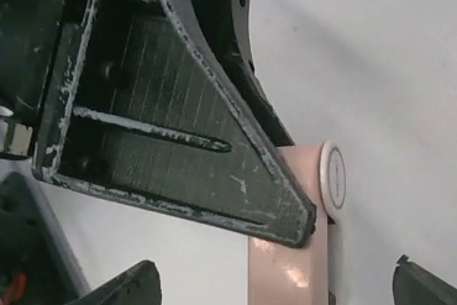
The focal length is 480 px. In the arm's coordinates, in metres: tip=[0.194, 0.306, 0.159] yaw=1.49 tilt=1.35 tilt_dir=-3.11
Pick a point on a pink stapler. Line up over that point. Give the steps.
Pink stapler: pixel (298, 294)
Where the gripper would land: (277, 271)
Offset right in the image ≈ 0.007 m
Offset up in the image ≈ -0.008 m
Image right, in the arm's axes = (cos(yaw), sin(yaw)) = (cos(1.49), sin(1.49)) = (0.081, 0.997)
Image up, in the arm's axes = (-sin(yaw), cos(yaw)) = (-0.997, 0.081)
Move = offset right · image right + offset up · image up = 0.007 · (0.081, 0.997) + (-0.008) · (-0.997, 0.081) = (0.009, 0.006) m
Goal = tip + move = (0.194, 0.306) + (0.009, 0.006) = (0.203, 0.312) m
Length of the move = √(0.009² + 0.006²) = 0.011 m
Lined up already (within 0.02 m)? 0.011 < 0.02, so yes
